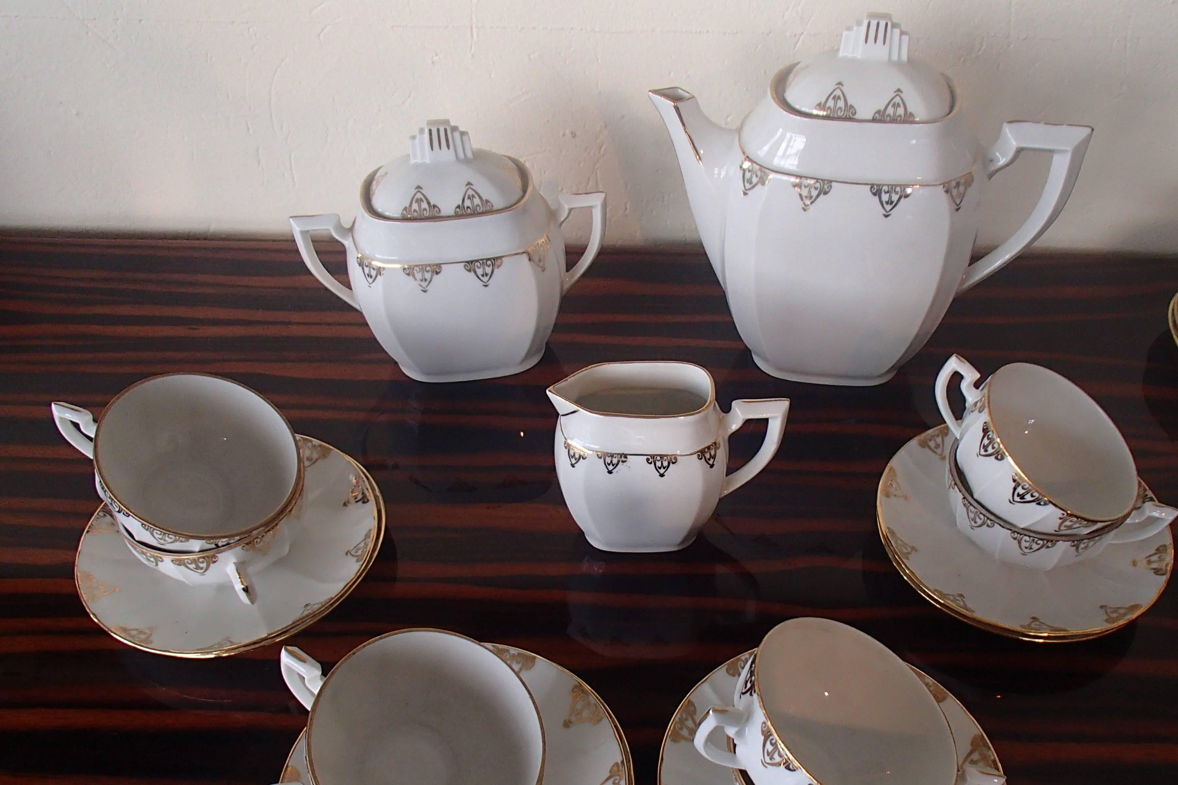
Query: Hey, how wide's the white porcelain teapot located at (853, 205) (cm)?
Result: 21.0 centimetres
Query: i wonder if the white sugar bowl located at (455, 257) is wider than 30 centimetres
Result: no
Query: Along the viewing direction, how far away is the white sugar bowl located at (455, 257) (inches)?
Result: 24.8 inches
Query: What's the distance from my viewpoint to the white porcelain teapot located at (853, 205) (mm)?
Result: 606 millimetres
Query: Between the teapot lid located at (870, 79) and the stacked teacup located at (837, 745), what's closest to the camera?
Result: the stacked teacup
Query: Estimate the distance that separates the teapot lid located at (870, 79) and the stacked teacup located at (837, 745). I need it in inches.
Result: 13.0 inches
